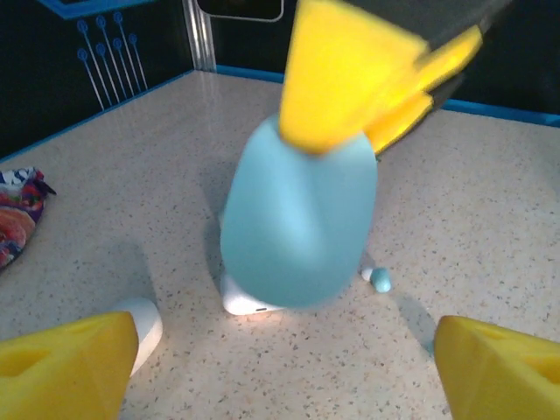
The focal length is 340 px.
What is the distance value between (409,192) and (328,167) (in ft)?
1.05

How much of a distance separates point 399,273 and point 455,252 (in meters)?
0.06

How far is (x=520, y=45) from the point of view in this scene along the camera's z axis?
521 mm

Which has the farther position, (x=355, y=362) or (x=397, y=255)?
(x=397, y=255)

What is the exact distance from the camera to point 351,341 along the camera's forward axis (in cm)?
24.8

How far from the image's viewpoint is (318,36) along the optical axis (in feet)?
0.27

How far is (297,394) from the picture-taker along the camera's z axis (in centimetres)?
22.0

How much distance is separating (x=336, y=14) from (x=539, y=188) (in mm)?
413

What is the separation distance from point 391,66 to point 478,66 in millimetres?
605

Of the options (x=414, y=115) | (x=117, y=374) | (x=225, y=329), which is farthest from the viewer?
(x=225, y=329)

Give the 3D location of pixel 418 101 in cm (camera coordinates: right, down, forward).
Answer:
(5.3, -4.2, 13.0)

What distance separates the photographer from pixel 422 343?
24.5 centimetres

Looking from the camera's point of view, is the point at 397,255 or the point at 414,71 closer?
the point at 414,71

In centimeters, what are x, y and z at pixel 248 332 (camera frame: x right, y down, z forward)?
(-2.3, 9.3, 25.6)

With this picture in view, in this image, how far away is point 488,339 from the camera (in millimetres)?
70

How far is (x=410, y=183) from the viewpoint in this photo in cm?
39.7

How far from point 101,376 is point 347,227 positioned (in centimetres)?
6.8

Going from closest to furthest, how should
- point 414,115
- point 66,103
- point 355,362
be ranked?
point 414,115 → point 355,362 → point 66,103

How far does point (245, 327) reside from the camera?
0.850ft

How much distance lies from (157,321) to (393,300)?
181 mm

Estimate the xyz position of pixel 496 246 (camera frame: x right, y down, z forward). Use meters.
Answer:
(0.203, 0.035, 0.316)

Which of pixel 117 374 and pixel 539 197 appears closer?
pixel 117 374

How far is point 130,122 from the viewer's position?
55.3 cm
